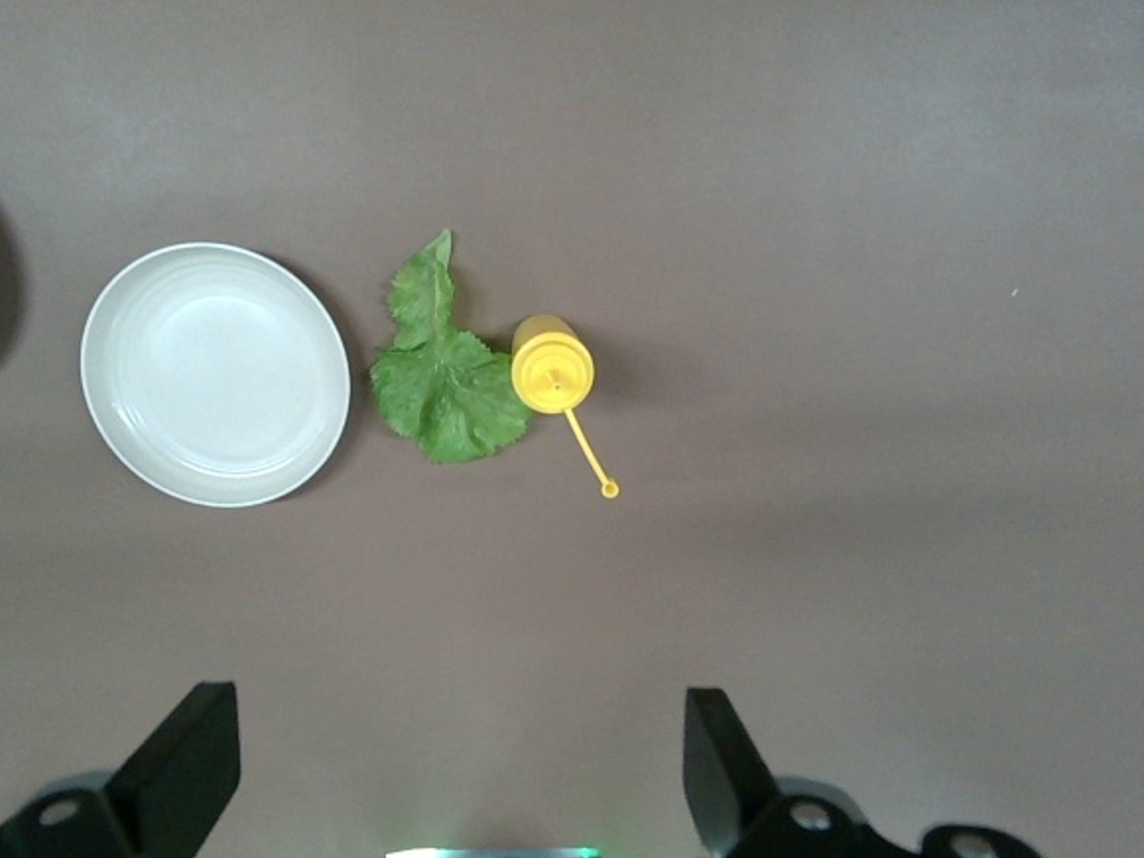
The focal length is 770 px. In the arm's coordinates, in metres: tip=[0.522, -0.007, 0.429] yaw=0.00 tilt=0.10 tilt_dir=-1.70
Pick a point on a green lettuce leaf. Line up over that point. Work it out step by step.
Green lettuce leaf: pixel (445, 396)
Where the gripper would land: (505, 392)
Gap right in the picture: about -0.044 m
Gap up in the picture: about -0.005 m
Picture right, in the arm's axes = (cos(yaw), sin(yaw)) = (cos(0.00), sin(0.00)) = (1.000, 0.000)
Picture up, in the arm's axes = (-sin(yaw), cos(yaw)) = (0.000, 1.000)
Move = gap right * picture right + gap up * picture up = -0.044 * (1.000, 0.000) + (-0.005) * (0.000, 1.000) = (-0.044, -0.005) m
New position = tip + move = (0.522, -0.007) + (-0.044, -0.005) = (0.478, -0.012) m
Length of the move = sqrt((-0.044)^2 + (-0.005)^2) = 0.044 m
Lined up before the move (within 0.02 m)? 0.044 >= 0.02, so no
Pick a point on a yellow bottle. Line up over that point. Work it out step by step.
Yellow bottle: pixel (550, 370)
Where the gripper would land: (505, 392)
Gap right in the picture: about 0.029 m
Gap up in the picture: about 0.032 m
Picture right, in the arm's axes = (cos(yaw), sin(yaw)) = (cos(0.00), sin(0.00)) = (1.000, 0.000)
Picture up, in the arm's axes = (-sin(yaw), cos(yaw)) = (0.000, 1.000)
Move = gap right * picture right + gap up * picture up = 0.029 * (1.000, 0.000) + 0.032 * (0.000, 1.000) = (0.029, 0.032) m
New position = tip + move = (0.522, -0.007) + (0.029, 0.032) = (0.551, 0.025) m
Length of the move = sqrt(0.029^2 + 0.032^2) = 0.043 m
Lined up before the move (within 0.02 m)? 0.043 >= 0.02, so no
